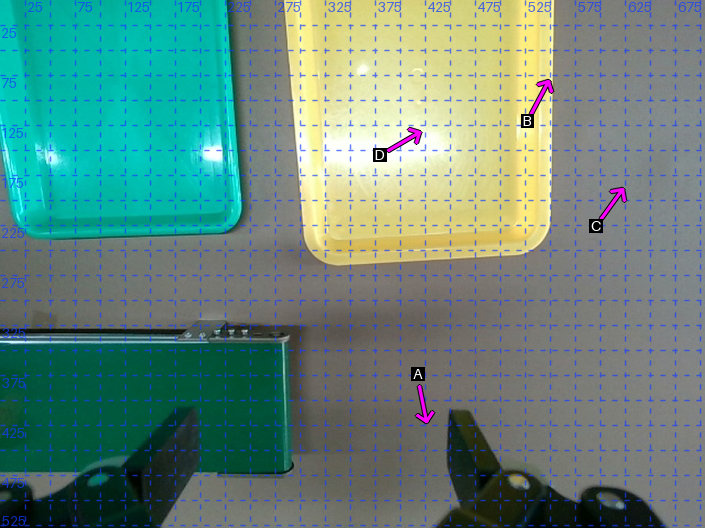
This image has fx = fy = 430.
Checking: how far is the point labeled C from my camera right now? 47 centimeters
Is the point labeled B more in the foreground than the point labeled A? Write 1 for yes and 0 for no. 1
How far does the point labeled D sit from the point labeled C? 24 centimeters
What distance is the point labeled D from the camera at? 46 centimeters
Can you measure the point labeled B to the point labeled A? 41 centimeters
